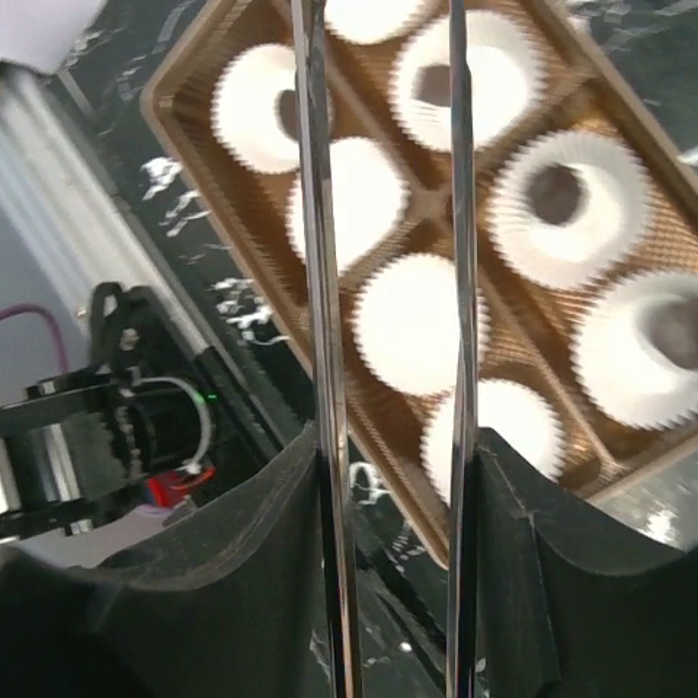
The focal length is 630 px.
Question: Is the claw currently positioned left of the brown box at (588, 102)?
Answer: yes

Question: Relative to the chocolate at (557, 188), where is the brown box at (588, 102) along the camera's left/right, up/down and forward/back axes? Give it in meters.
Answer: 0.009m to the right / 0.034m up / 0.021m back

